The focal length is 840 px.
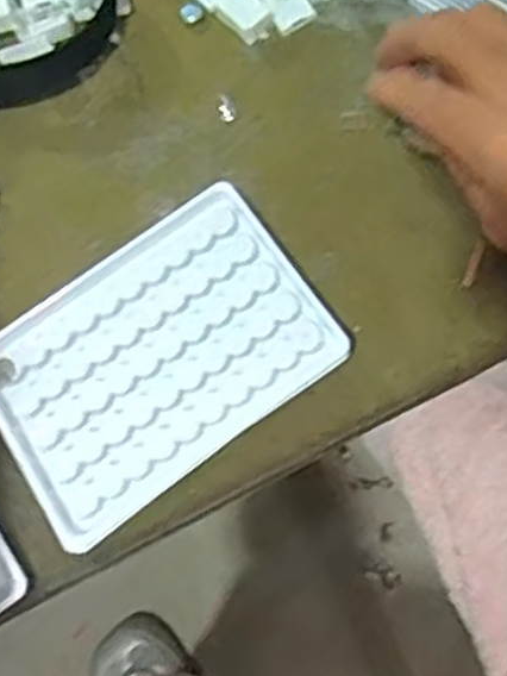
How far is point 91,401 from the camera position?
353mm

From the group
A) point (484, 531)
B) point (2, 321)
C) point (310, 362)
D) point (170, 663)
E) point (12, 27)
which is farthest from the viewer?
point (170, 663)

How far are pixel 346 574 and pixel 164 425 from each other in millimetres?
713

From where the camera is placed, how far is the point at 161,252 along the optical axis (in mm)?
365

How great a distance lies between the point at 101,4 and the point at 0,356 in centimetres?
17.6

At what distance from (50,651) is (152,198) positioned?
817 millimetres

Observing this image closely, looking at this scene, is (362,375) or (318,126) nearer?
(362,375)

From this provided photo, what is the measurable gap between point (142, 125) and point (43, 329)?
0.106 metres

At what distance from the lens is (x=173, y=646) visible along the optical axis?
40.95 inches

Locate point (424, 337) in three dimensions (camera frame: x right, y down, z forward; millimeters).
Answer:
(71, 0, 346)

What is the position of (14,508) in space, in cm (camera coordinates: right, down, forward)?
(-9.0, 6.4, 34.8)

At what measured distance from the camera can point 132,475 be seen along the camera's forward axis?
13.47 inches

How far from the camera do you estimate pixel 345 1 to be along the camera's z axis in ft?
1.267

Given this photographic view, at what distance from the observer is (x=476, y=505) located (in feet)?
1.758

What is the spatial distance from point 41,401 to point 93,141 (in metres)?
0.123

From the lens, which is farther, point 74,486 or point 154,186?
point 154,186

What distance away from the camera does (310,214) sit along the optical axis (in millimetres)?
375

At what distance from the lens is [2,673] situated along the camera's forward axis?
1.049 metres

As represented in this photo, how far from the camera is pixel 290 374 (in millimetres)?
339

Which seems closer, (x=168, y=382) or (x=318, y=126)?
(x=168, y=382)

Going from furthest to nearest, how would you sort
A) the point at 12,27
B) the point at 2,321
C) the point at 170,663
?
the point at 170,663 → the point at 12,27 → the point at 2,321

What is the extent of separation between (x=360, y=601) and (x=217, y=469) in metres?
0.709

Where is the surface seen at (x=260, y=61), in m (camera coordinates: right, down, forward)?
(0.003, -0.133, 0.396)
